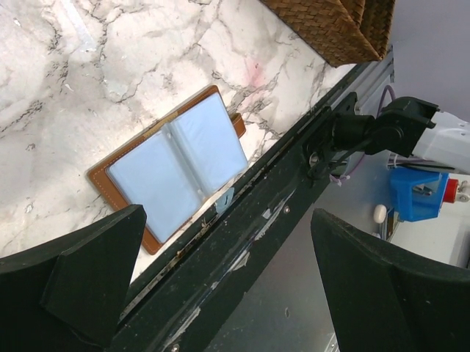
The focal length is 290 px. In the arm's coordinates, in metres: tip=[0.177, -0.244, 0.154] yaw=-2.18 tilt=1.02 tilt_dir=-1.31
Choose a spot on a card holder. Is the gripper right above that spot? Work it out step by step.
Card holder: at (98, 176)
Going straight down, the gripper lands at: (114, 184)
Offset right in the picture ≈ -0.011 m
Offset up in the picture ≈ 0.008 m
Picture right, in the arm's axes = (cos(yaw), sin(yaw)) = (cos(-2.18), sin(-2.18)) = (-0.572, -0.820)
Picture up, in the arm's axes = (-sin(yaw), cos(yaw)) = (0.820, -0.572)
Move = offset right * picture right + offset up * picture up = -0.011 * (-0.572, -0.820) + 0.008 * (0.820, -0.572) = (0.013, 0.004) m
Goal = tip + move = (0.177, -0.244) + (0.013, 0.004) = (0.190, -0.240) m
Distance to move = sqrt(0.013^2 + 0.004^2) = 0.014 m
Lined up (within 0.02 m)? 0.014 < 0.02, so yes
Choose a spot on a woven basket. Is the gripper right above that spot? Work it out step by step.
Woven basket: at (348, 31)
Going straight down, the gripper lands at: (114, 184)
Offset right in the picture ≈ 0.282 m
Offset up in the picture ≈ 0.172 m
Picture right, in the arm's axes = (cos(yaw), sin(yaw)) = (cos(-2.18), sin(-2.18)) = (-0.572, -0.820)
Picture up, in the arm's axes = (-sin(yaw), cos(yaw)) = (0.820, -0.572)
Move = offset right * picture right + offset up * picture up = 0.282 * (-0.572, -0.820) + 0.172 * (0.820, -0.572) = (-0.020, -0.330) m
Goal = tip + move = (0.177, -0.244) + (-0.020, -0.330) = (0.157, -0.574) m
Distance to move = sqrt((-0.020)^2 + (-0.330)^2) = 0.331 m
Lined up (within 0.02 m)? 0.331 >= 0.02, so no
